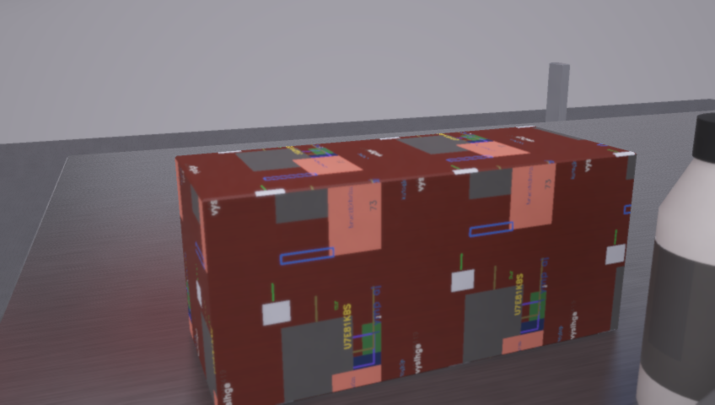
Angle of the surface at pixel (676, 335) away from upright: 0°
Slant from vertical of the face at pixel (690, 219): 26°
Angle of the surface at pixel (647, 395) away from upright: 0°
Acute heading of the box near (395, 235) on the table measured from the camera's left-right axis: 21°
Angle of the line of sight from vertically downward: 74°
